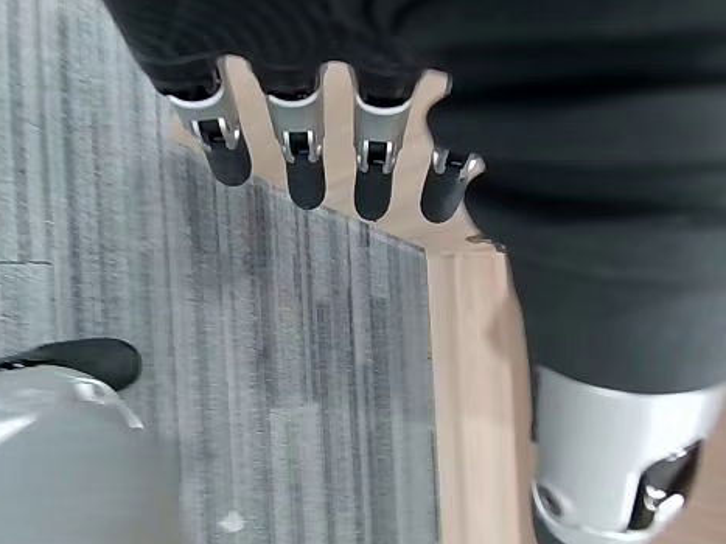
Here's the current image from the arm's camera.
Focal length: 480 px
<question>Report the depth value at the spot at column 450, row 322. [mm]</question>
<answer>747 millimeters.</answer>
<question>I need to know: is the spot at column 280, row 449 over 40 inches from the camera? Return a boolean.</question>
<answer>False</answer>
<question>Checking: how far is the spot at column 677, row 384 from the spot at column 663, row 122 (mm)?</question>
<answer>34 millimeters.</answer>
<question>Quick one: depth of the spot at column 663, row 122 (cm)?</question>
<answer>5.2 centimeters.</answer>
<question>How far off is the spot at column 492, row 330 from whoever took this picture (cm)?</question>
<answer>77.0 centimeters.</answer>
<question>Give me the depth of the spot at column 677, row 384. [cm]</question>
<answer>6.5 centimeters.</answer>
